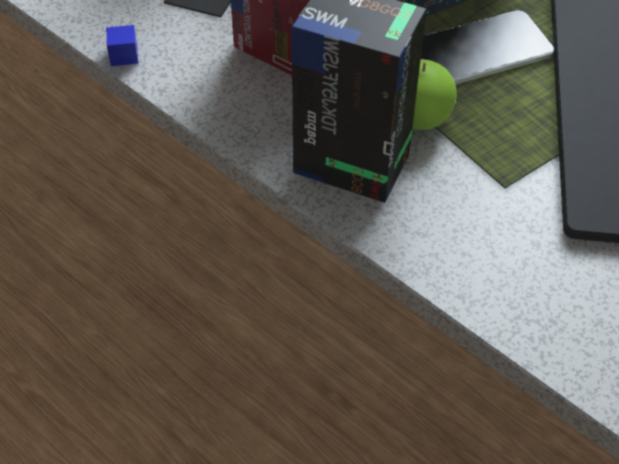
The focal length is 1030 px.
[request] Report the point-to-point distance between the block at pixel (122, 45) and the point at (349, 137). Reply in plain English.
[reply] As the crow flies, the block at pixel (122, 45) to the point at (349, 137) is 27.4 centimeters.
[request] Which is the more faraway one, the phone at pixel (487, 46) or the box at pixel (355, 91)? Reply in plain English.
[reply] Between the phone at pixel (487, 46) and the box at pixel (355, 91), the greater distance from the camera belongs to the phone.
[request] Range to the point at (252, 3)? Reply in plain English.
[reply] The point at (252, 3) has a depth from the camera of 97.4 centimeters.
[request] depth from camera for the block at pixel (122, 45)
Reply in plain English.
[reply] In this image, the depth of the block at pixel (122, 45) is roughly 100.1 centimeters.
[request] Range to the point at (349, 137)? Reply in plain English.
[reply] Looking through the camera, the point at (349, 137) is about 86.7 centimeters away.
[request] Depth to the point at (314, 338), please. Reply in plain English.
[reply] Relative to the camera, the point at (314, 338) sits at a depth of 167.7 centimeters.
[request] distance the phone at pixel (487, 46) and the box at pixel (355, 91)
Reply in plain English.
[reply] Straight-line distance, the phone at pixel (487, 46) to the box at pixel (355, 91): 25.6 centimeters.
[request] Depth to the point at (373, 400), please. Reply in plain English.
[reply] From where the picture was taken, the point at (373, 400) is about 160.7 centimeters away.
